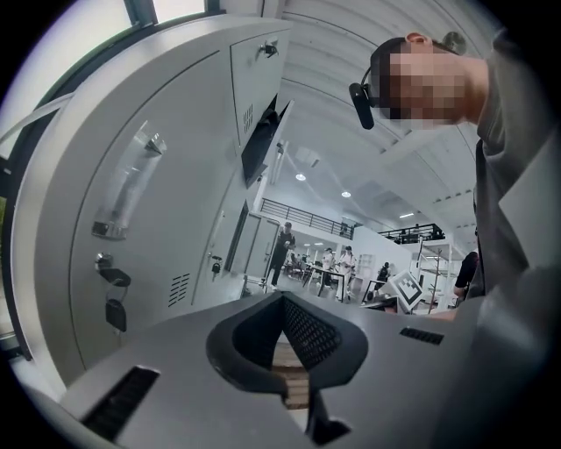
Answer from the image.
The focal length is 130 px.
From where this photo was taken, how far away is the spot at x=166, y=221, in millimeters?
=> 152 mm
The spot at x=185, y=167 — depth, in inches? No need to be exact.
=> 6 in
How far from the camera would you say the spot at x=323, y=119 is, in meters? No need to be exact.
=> 1.45 m
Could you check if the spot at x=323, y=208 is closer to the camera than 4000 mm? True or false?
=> false
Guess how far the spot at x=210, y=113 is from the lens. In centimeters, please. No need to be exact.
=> 16 cm
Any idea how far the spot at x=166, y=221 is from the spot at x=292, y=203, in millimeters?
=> 5565 mm
